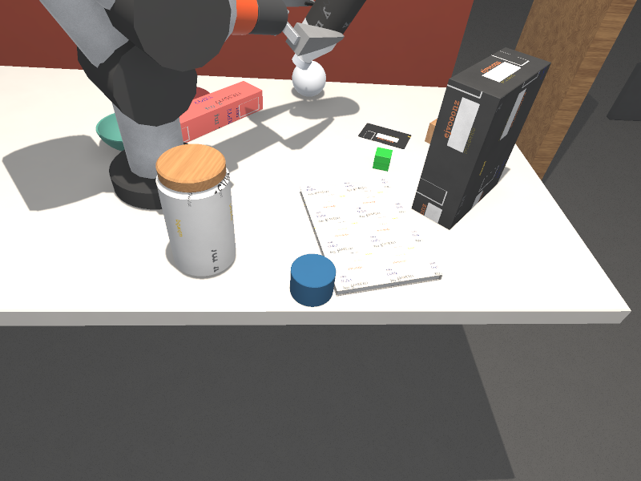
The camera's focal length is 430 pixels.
The camera is separated from the bottle at (330, 20) by 637 mm.
The depth at the spot at pixel (605, 430) is 1233 mm.
Looking at the cylinder at (312, 280) and the card at (385, 135), what sits nearer the lens is the cylinder.
